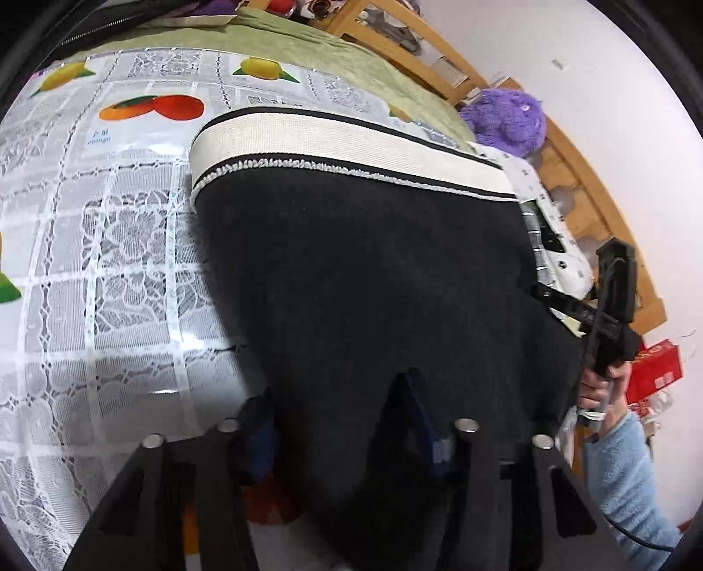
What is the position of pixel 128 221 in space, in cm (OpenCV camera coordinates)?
(-10.7, -4.1, 9.6)

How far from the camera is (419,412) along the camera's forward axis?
0.086m

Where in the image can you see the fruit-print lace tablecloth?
(110,245)

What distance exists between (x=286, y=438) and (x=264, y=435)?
0.057 feet

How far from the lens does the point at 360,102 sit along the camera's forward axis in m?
0.305

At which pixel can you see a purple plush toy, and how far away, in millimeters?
(506, 119), 772 millimeters

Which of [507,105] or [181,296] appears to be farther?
[507,105]

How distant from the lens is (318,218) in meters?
0.115

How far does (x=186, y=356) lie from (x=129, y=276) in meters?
0.045

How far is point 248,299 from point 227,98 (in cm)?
19.6

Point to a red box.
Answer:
[654, 369]

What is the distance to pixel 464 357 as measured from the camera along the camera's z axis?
14.8cm

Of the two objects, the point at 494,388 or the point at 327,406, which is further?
the point at 494,388

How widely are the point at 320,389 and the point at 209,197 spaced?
0.303ft

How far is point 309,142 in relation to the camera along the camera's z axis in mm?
118

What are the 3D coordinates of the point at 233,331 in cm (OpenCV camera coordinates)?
(-4.9, 1.1, 11.0)

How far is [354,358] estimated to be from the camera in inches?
4.35

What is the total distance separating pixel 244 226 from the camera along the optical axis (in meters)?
0.101

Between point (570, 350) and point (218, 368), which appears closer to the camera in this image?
point (218, 368)

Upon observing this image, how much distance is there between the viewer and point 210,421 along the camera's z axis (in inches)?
3.53
